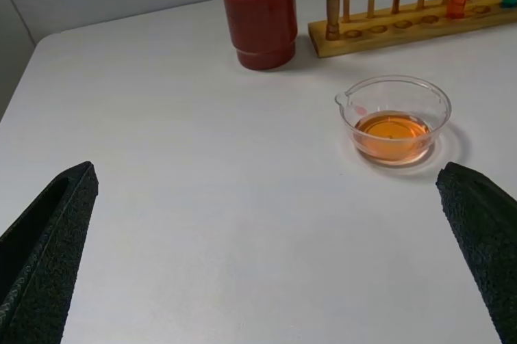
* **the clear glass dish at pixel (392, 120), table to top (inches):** 1.2
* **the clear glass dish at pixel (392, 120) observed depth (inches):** 16.0
